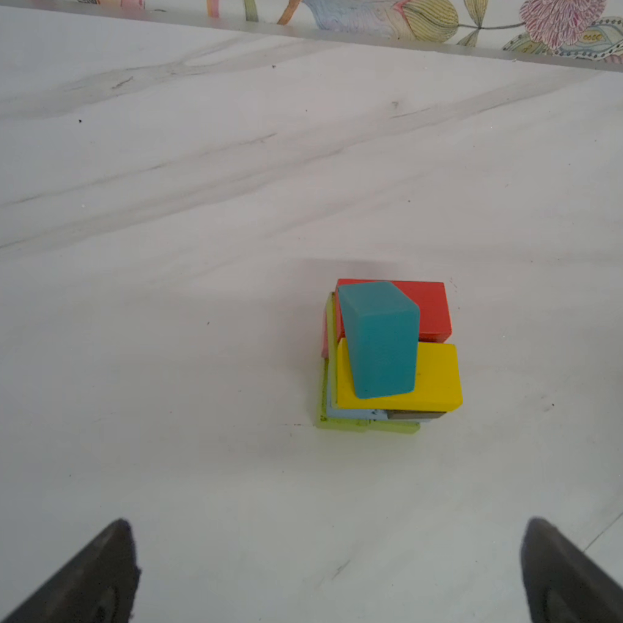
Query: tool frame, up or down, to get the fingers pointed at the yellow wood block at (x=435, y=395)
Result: down
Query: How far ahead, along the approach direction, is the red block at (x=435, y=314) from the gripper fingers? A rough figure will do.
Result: approximately 14 cm
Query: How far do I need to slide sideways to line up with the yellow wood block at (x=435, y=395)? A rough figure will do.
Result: 5 cm right
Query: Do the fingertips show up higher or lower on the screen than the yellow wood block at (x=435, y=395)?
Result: lower
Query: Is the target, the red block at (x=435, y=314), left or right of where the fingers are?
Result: right
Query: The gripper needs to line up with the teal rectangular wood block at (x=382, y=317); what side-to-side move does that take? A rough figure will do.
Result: 3 cm right
